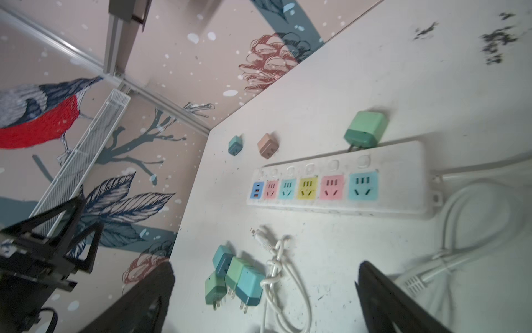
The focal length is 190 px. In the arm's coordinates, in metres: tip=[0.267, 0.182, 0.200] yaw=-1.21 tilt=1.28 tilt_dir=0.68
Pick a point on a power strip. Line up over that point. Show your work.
Power strip: at (374, 182)
Going straight down, the gripper lands at: (393, 296)
Gap right in the image ≈ 0.032 m (measured in the arm's xy plane; from this camera angle, the point appears left of the landing spot)
Gap up in the image ≈ 0.102 m
Image right, in the arm's axes = (cos(yaw), sin(yaw)) = (cos(-1.21), sin(-1.21)) = (0.353, -0.936)
Image up, in the arm's axes = (-sin(yaw), cos(yaw)) = (0.936, 0.353)
Move = gap right × image right + gap up × image up = 0.032 × (0.353, -0.936) + 0.102 × (0.936, 0.353) = (0.107, 0.006) m
New position = tip + move = (0.267, 0.182) + (0.107, 0.006) = (0.374, 0.188) m
Distance to move = √(0.107² + 0.006²) = 0.107 m
Lined up to begin with (within 0.02 m)? 0.107 ≥ 0.02, so no
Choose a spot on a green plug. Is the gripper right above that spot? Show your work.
Green plug: at (368, 125)
Going straight down, the gripper lands at: (393, 296)
Gap right in the image ≈ 0.053 m (measured in the arm's xy plane; from this camera angle, the point appears left of the landing spot)
Gap up in the image ≈ 0.181 m
Image right, in the arm's axes = (cos(yaw), sin(yaw)) = (cos(-1.21), sin(-1.21)) = (0.353, -0.936)
Image up, in the arm's axes = (-sin(yaw), cos(yaw)) = (0.936, 0.353)
Move = gap right × image right + gap up × image up = 0.053 × (0.353, -0.936) + 0.181 × (0.936, 0.353) = (0.188, 0.014) m
New position = tip + move = (0.267, 0.182) + (0.188, 0.014) = (0.455, 0.196) m
Distance to move = √(0.188² + 0.014²) = 0.189 m
Lined up (within 0.02 m)? 0.189 ≥ 0.02, so no
